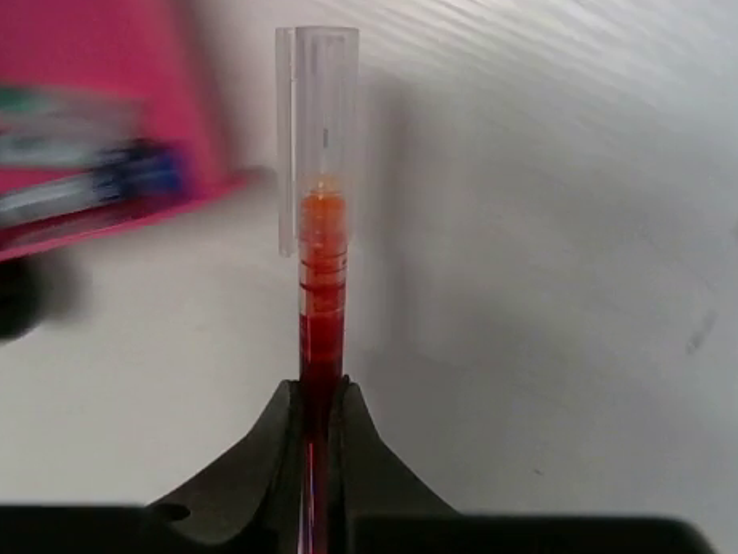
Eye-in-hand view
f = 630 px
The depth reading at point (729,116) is 15 cm.
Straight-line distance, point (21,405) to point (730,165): 23 cm.
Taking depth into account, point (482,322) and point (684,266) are 5 cm apart.
